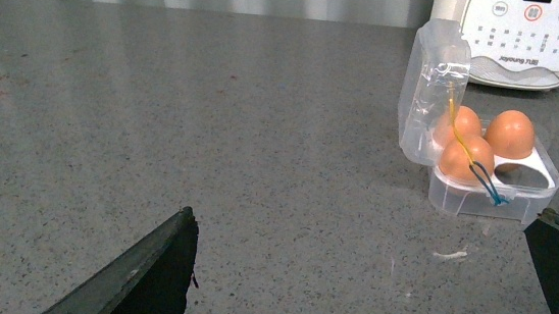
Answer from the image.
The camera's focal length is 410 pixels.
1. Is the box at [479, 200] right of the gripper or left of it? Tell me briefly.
Right.
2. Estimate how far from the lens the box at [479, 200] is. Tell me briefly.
I'd say 324 mm.
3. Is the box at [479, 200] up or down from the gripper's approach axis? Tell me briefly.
Move the gripper down.
